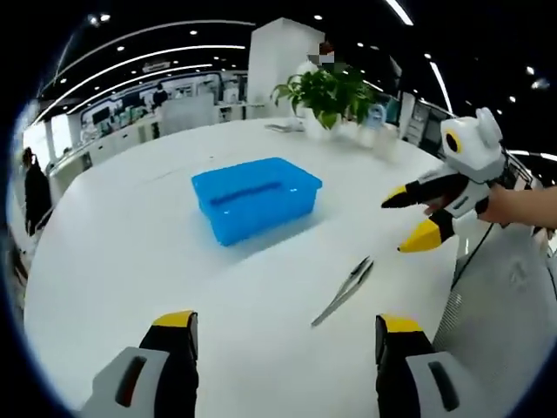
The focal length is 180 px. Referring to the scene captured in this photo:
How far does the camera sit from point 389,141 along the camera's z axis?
21.23 inches

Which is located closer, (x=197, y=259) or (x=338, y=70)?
(x=197, y=259)

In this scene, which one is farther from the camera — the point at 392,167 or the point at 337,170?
the point at 392,167

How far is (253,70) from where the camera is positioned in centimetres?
229.0

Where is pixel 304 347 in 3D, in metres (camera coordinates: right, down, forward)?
(0.014, 0.112, 0.142)

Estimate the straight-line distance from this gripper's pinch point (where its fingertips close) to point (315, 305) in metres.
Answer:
0.071

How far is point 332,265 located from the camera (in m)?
0.220

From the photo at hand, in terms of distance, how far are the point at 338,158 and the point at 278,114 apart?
238.4cm

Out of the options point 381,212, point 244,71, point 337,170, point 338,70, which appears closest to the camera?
point 381,212

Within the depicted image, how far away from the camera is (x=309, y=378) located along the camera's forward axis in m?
0.120

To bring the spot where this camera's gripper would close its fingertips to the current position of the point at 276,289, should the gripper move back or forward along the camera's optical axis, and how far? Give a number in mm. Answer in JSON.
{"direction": "forward", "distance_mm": 74}

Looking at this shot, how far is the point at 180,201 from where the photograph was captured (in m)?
0.292

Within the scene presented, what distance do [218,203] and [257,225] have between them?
0.093 metres

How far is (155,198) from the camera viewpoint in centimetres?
29.6

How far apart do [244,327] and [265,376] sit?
5.2 cm

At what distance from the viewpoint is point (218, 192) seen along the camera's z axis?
29.1 cm

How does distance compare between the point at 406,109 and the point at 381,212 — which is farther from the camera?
the point at 406,109

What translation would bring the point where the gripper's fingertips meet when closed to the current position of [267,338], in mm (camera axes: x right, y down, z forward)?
(-23, 46, 32)

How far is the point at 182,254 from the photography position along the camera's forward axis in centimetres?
20.7

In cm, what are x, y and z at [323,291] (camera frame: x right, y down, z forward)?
(3.8, 7.2, 19.2)

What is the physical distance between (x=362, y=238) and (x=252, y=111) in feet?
10.784

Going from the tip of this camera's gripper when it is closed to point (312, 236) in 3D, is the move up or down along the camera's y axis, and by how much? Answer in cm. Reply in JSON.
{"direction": "up", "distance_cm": 4.4}

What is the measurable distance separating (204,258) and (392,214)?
331mm

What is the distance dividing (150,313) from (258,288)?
0.129 m

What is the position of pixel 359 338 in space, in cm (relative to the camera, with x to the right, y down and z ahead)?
(7.0, 11.2, 15.0)

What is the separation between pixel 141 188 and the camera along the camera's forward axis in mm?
321

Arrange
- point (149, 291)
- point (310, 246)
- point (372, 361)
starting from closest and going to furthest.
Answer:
point (372, 361), point (149, 291), point (310, 246)
